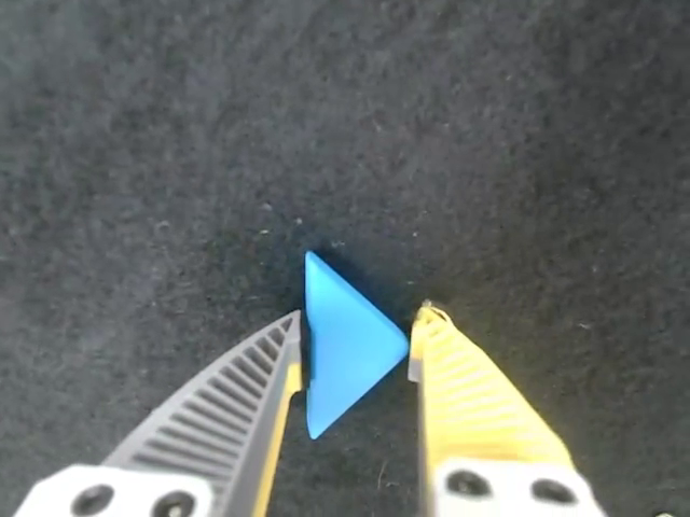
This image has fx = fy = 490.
Determine whether pixel (123, 248) is located at a distance greater than 5 cm from the camera. Write 1 for yes and 0 for no.
1
Between the triangle located at (347, 343) and pixel (685, 402), what's the distance, in centimetres? A rough figure will do.
approx. 10 cm
Depth estimate for the triangle located at (347, 343), please. Report lengths in centimetres. A rough figure will do.
approx. 11 cm
Would you say pixel (374, 98) lies more than 20 cm from where the camera is? Write 1 for yes and 0 for no.
0
What's the z-distance of pixel (38, 212) from the camera, in centimetres? A rough figure will do.
approx. 10 cm
How far back from the lens is pixel (334, 45), in centimetres? A rough figure will do.
approx. 9 cm
Tell me the distance from the viewpoint to pixel (685, 402). Report lengths in centimetres. A rough figure will do.
approx. 13 cm
Pixel (224, 185) closer than 20 cm to the lens? Write 1 for yes and 0 for no.
1
